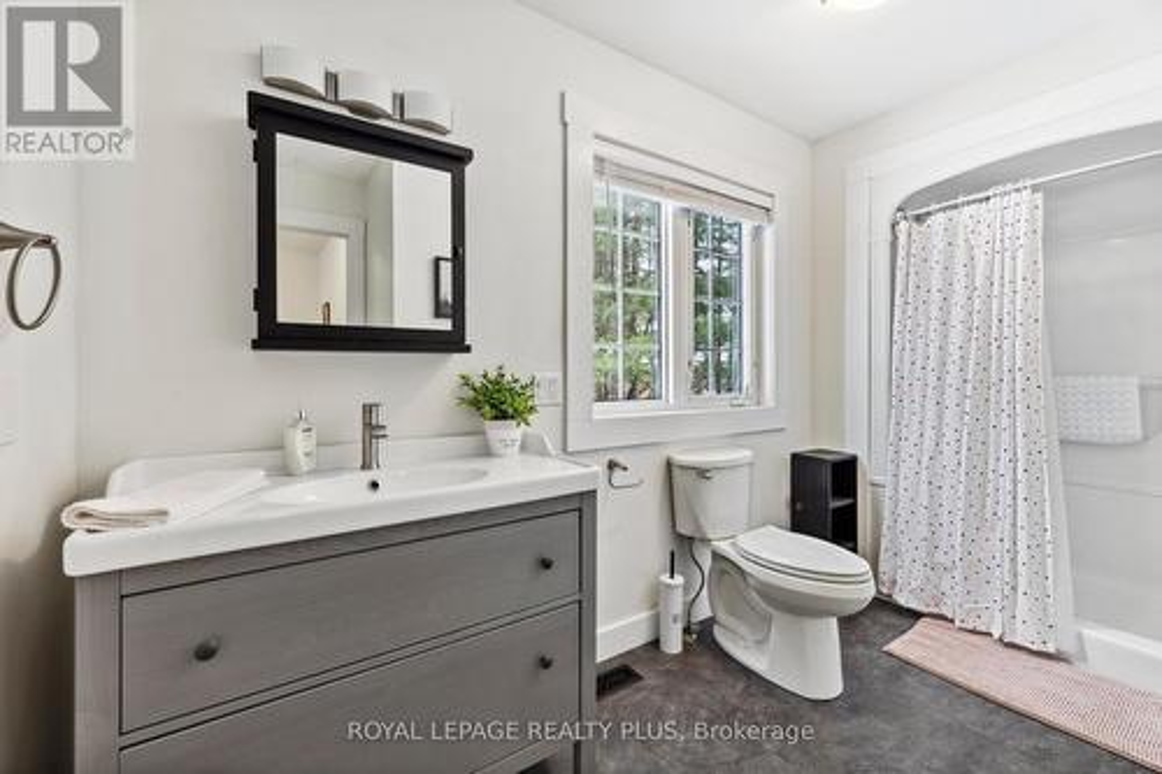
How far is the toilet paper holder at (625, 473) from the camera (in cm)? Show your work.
Endpoints: (606, 478), (643, 479)
True size: about 14.8 cm
Size in the image = sqrt((643 - 606)^2 + (479 - 478)^2) = 37 px
Focal length: about 520 px
Distance = focal length * true size / size in the image = 520 * 14.8 / 37 = 208.0 cm
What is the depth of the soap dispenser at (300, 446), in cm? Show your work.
Endpoints: (300, 410), (300, 475)
True size: about 16.8 cm
Size in the image = 475 - 410 = 65 px
Distance = focal length * true size / size in the image = 520 * 16.8 / 65 = 134.4 cm
